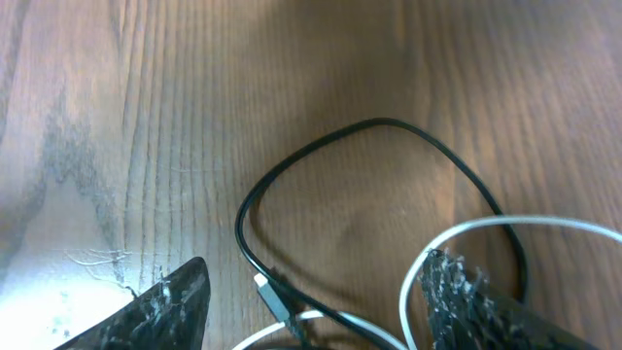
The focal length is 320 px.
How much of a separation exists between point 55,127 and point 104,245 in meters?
0.08

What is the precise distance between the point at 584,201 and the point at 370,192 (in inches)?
5.12

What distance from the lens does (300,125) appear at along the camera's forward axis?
0.638ft

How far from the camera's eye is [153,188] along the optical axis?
184 millimetres

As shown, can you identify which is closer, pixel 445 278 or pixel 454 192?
pixel 445 278

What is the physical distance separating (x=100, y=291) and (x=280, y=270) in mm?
99

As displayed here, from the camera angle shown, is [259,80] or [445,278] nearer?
[445,278]

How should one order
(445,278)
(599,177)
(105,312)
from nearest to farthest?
1. (445,278)
2. (105,312)
3. (599,177)

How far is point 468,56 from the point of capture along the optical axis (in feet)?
0.68

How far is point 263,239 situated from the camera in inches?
7.03

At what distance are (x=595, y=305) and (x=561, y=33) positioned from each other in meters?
0.17

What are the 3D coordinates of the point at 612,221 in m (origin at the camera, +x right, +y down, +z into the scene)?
(0.181, 0.028, 0.186)

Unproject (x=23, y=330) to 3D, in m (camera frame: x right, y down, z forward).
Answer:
(-0.150, 0.083, 0.166)

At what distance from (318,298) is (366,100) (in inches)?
4.80

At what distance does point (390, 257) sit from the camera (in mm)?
178

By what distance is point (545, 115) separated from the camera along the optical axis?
0.20 meters

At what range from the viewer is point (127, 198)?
182 millimetres

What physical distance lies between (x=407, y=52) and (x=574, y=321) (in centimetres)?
18.4

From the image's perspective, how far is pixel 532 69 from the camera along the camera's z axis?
20.8 centimetres

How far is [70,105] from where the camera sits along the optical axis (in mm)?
194

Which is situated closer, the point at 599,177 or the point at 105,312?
the point at 105,312

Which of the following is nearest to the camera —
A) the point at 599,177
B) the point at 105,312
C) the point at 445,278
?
the point at 445,278

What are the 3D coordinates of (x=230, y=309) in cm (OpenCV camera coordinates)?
(-4.2, 7.4, 17.0)
